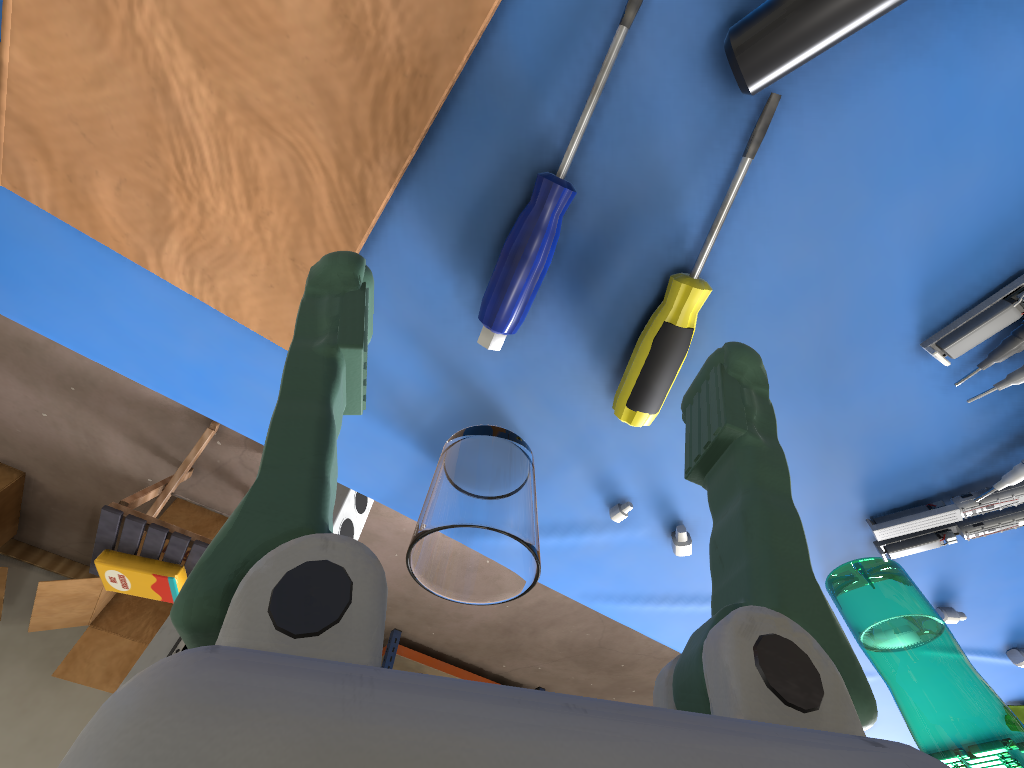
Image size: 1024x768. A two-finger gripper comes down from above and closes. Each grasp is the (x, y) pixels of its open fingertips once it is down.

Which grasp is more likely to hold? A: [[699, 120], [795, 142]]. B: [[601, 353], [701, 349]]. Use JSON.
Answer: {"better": "B", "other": "off_balance"}

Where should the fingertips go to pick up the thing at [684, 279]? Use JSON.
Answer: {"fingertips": [[650, 270], [720, 289]]}

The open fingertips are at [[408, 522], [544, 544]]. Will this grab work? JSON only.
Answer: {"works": true}

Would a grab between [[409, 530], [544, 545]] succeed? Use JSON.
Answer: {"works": true}

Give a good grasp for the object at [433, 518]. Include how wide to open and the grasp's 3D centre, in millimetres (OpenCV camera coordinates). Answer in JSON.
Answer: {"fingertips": [[408, 517], [547, 534]], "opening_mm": 90, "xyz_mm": [-22, 92, 278]}

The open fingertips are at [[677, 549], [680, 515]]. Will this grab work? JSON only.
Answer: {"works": true}

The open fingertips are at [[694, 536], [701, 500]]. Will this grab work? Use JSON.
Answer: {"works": false, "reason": "finger_hits_object"}

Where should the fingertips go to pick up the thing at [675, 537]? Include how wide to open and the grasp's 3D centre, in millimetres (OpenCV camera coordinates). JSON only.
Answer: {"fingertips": [[658, 534], [702, 532]], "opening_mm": 36, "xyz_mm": [142, 126, 364]}

